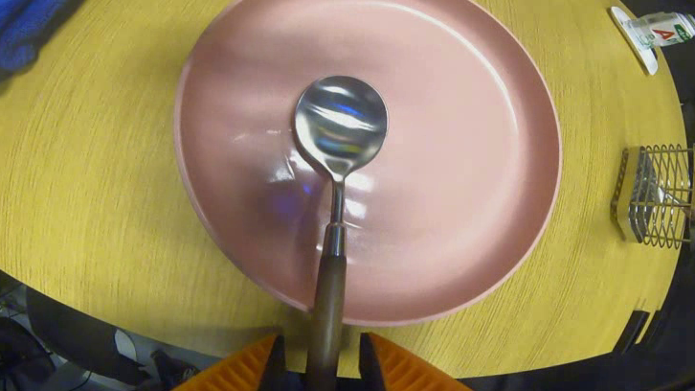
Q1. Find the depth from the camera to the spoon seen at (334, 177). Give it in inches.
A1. 5.6 inches.

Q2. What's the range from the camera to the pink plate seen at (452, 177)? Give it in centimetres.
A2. 16.8 centimetres.

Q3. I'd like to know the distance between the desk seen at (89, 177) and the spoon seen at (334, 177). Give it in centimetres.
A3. 12.7 centimetres.

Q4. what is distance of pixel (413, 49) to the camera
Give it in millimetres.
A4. 160 millimetres.

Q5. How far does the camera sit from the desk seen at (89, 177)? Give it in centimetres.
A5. 12.1 centimetres.

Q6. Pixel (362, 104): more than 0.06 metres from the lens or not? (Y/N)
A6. Y.

